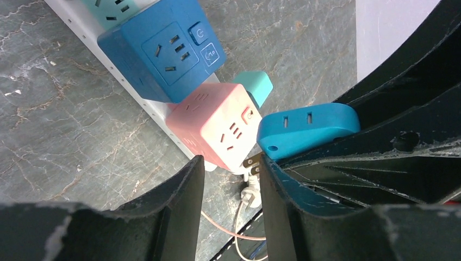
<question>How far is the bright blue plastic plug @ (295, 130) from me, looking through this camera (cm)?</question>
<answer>Estimated at 12.1 centimetres.</answer>
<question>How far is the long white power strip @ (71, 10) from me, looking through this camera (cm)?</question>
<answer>Estimated at 16.2 centimetres.</answer>
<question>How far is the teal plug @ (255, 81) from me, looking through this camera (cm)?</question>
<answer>Estimated at 24.0 centimetres.</answer>
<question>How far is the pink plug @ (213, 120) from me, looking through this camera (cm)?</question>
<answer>Estimated at 18.9 centimetres.</answer>
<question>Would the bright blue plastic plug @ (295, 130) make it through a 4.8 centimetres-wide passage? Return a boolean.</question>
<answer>true</answer>
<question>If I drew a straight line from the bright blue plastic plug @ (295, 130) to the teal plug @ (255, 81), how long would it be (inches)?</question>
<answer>Estimated: 5.1 inches.</answer>
